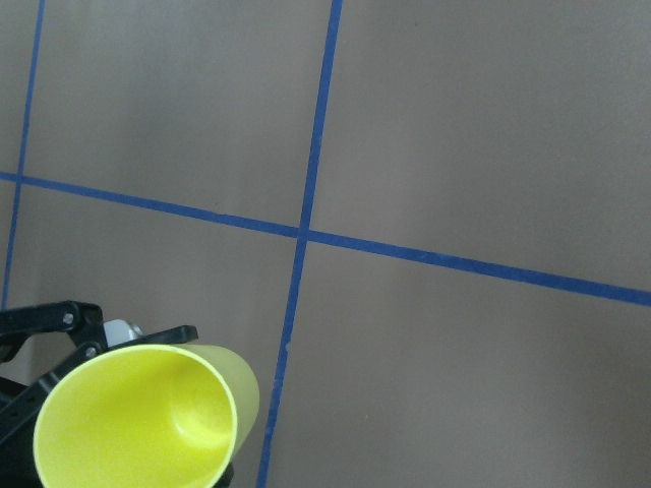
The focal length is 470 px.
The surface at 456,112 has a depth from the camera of 36.7 cm.
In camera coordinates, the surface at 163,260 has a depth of 48.3 cm.
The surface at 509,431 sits 34.9 cm from the camera.
